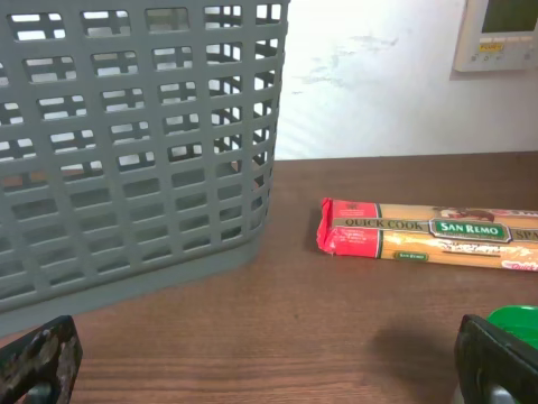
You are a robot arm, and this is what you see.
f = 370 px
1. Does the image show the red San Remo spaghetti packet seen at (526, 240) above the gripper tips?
Yes
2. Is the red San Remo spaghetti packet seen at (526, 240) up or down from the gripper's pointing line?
Down
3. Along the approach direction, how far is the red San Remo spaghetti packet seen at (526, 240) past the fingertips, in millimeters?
245mm
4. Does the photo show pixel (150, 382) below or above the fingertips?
Below
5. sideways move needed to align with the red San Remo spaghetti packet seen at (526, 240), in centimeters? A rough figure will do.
Right: 26cm
